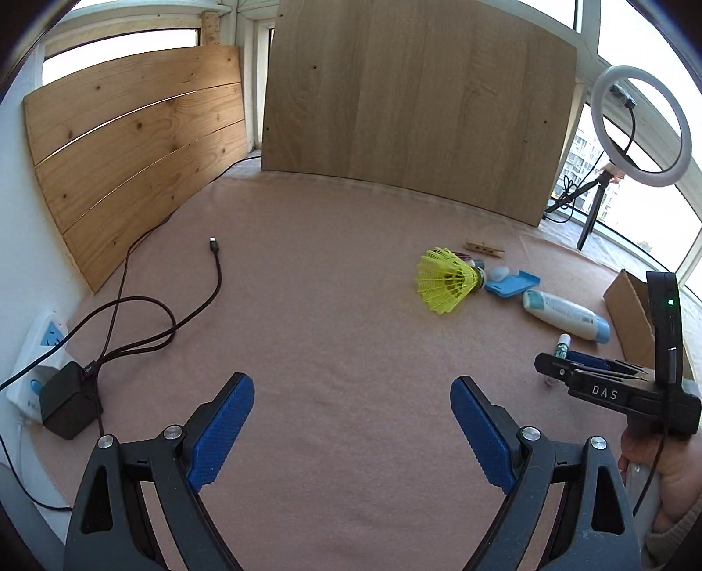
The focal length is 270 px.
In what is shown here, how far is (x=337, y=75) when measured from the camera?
335 millimetres

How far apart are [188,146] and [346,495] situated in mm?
502

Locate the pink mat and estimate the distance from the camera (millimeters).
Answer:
(342, 334), 231 millimeters

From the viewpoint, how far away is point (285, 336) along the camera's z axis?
0.737 feet

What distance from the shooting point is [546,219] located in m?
0.471

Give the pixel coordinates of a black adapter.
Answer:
[66,406]

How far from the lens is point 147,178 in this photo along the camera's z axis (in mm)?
270

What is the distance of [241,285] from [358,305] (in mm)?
119

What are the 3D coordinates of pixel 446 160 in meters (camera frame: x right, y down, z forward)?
(0.160, -0.239, 0.398)

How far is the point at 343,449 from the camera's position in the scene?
0.167 m

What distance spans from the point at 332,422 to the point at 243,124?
591 millimetres

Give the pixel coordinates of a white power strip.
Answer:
[37, 352]

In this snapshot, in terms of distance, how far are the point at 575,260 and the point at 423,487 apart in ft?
1.551

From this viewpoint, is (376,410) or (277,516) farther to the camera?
(376,410)

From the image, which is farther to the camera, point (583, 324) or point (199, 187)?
point (199, 187)

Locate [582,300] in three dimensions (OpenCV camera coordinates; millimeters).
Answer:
(345, 0, 298)

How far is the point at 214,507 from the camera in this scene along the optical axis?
124 millimetres

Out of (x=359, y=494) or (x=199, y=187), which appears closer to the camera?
(x=359, y=494)

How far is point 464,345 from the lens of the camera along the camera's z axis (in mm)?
233

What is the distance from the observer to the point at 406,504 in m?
0.142
